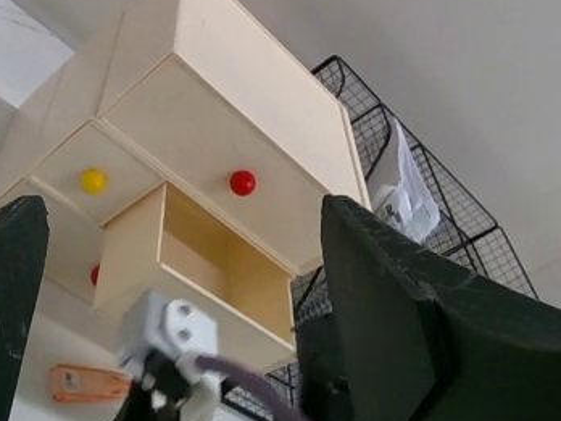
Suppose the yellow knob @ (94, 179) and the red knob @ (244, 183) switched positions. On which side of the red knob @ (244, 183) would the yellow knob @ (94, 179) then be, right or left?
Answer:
right
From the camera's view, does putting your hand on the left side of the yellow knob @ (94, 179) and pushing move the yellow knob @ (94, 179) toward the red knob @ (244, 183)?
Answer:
yes
